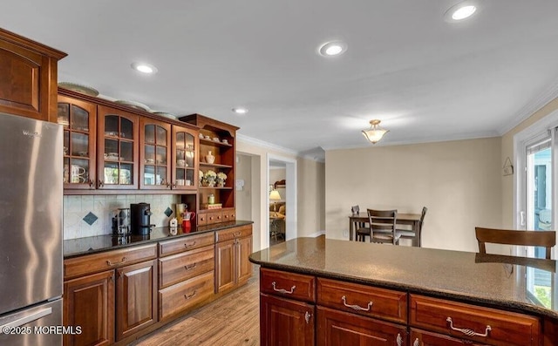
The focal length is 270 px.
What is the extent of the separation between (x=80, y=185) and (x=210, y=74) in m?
1.45

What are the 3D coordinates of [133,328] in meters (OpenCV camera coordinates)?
(-1.28, 1.37, 2.38)

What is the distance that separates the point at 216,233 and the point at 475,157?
4685mm

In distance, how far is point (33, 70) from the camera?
5.47 feet

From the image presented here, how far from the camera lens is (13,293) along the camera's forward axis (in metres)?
1.51

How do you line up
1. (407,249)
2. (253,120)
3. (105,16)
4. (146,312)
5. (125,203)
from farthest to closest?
(253,120), (125,203), (146,312), (407,249), (105,16)

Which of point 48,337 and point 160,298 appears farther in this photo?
point 160,298

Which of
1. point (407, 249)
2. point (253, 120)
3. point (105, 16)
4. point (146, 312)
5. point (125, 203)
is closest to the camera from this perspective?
point (105, 16)

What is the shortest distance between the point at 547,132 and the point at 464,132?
1.82 m

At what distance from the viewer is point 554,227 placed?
8.70ft

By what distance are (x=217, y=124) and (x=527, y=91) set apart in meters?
3.47

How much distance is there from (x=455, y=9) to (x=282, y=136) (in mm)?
3600

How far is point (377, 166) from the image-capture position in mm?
5695

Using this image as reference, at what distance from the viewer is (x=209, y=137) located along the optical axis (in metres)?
3.80

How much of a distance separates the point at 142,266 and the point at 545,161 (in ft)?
14.6

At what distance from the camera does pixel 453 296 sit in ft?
4.04

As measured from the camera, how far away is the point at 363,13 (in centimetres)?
145

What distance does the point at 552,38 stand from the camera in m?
1.70

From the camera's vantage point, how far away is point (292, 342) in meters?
1.65

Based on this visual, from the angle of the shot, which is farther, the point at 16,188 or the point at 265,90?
the point at 265,90

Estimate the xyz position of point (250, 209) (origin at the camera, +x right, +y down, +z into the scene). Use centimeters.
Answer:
(-58, 75, 556)

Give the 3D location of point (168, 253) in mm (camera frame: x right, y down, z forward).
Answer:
(-1099, 799, 2689)

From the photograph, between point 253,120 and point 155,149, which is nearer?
point 155,149
